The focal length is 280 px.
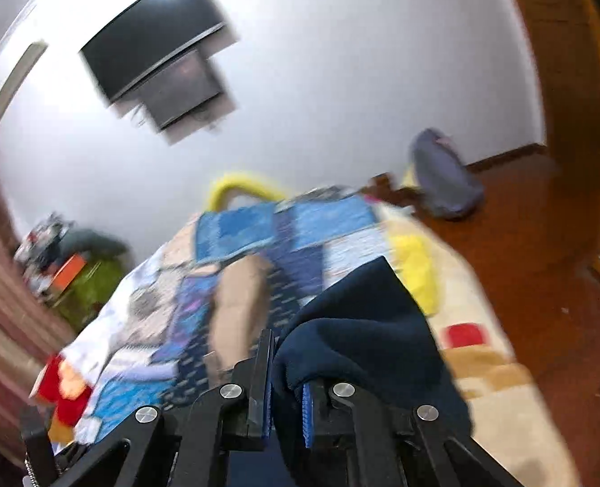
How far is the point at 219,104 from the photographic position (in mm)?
1220

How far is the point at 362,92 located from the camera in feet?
4.033

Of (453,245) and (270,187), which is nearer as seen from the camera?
(453,245)

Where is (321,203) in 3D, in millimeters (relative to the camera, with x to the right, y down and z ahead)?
(55, -100, 684)

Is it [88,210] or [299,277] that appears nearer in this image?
[299,277]

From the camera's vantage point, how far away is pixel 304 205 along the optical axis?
702 mm

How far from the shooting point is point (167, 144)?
4.254 ft

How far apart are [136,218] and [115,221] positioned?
0.167 meters

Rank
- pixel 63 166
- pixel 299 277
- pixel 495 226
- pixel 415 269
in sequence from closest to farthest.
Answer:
1. pixel 415 269
2. pixel 299 277
3. pixel 495 226
4. pixel 63 166

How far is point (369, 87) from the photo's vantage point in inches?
47.96

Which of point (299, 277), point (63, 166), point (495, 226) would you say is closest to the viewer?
point (299, 277)

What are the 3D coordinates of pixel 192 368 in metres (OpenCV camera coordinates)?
(-0.169, 0.196, 0.380)

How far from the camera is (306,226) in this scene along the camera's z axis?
645mm

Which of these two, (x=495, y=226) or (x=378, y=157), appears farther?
(x=378, y=157)

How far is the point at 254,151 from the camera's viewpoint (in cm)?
137.5

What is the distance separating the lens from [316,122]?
1.315 metres

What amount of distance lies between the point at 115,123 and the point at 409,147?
165.0cm

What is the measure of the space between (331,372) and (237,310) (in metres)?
0.341

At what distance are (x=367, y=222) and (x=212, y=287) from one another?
400 millimetres

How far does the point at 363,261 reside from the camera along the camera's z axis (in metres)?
0.461

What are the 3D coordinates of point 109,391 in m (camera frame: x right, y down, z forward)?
(-0.439, 0.336, 0.454)

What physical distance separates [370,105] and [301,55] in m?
0.432

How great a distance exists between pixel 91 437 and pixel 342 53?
1.688m
